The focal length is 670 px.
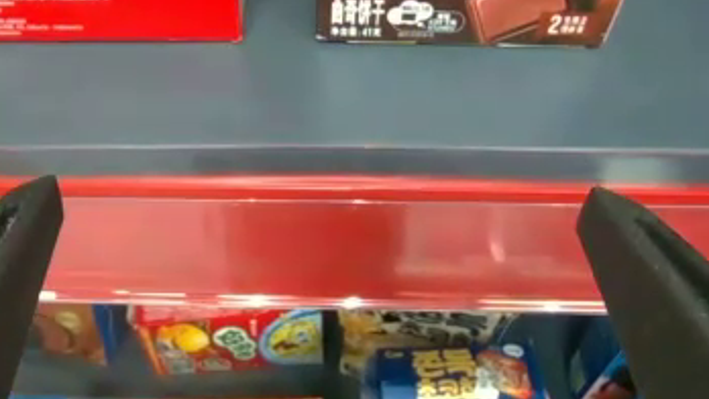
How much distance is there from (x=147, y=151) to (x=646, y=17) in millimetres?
175

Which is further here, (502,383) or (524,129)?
(502,383)

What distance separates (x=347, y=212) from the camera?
0.637ft

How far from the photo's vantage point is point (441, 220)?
0.644 ft

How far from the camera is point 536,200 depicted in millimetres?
196

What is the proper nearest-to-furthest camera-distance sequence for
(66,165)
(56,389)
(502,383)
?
(66,165), (502,383), (56,389)

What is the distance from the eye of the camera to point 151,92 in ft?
0.680

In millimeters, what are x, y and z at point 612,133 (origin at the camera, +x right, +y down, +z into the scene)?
(74, -19, 209)

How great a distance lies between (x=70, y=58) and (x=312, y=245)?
10.3 centimetres

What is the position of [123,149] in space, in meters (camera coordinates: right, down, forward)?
(-0.068, -0.015, 0.192)

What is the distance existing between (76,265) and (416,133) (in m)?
0.109

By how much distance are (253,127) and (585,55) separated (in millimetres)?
111

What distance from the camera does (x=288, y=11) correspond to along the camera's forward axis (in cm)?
23.4

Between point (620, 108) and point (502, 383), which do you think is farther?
point (502, 383)

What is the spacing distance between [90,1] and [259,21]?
0.183ft

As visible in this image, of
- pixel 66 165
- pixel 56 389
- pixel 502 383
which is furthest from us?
pixel 56 389

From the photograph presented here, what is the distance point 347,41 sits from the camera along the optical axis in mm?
223

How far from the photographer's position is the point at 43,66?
0.698 feet

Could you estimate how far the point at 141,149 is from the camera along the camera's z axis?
0.632 ft

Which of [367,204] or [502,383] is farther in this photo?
[502,383]

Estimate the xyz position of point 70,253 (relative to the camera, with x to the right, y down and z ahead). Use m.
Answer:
(-0.086, 0.016, 0.194)

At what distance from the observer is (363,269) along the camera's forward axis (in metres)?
0.199

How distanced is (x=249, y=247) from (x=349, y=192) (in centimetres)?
3.3
